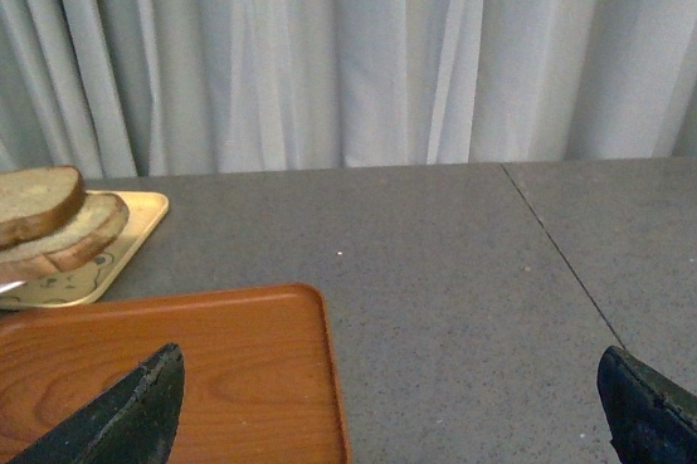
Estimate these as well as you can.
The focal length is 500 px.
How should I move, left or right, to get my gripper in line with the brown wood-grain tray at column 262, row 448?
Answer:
left
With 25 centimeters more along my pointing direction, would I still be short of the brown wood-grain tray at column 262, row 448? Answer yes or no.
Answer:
No.
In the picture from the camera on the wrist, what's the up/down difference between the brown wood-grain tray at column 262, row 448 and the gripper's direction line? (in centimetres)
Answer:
down by 22
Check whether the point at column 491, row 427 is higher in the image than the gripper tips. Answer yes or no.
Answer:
No.
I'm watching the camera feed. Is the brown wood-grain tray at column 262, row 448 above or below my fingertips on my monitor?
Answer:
Below.
